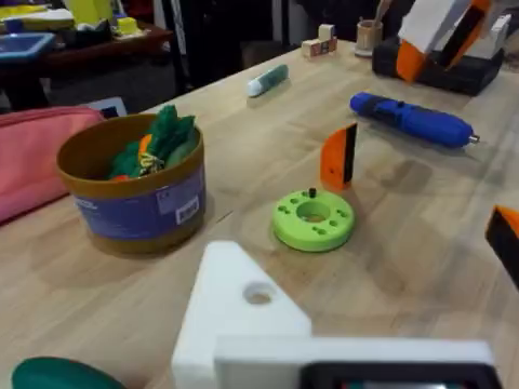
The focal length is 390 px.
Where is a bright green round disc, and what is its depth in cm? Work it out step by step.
Pixel: (313, 217)
Edges: (273, 219), (354, 219)
Apparent size = 354 − 273 = 81 px
Actual size ≈ 8.6 cm
Depth = focal length × actual size ÷ apparent size = 390 × 8.6 ÷ 81 = 41.4 cm
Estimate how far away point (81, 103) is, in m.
2.830
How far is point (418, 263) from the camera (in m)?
0.399
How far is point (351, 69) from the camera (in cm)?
87.9
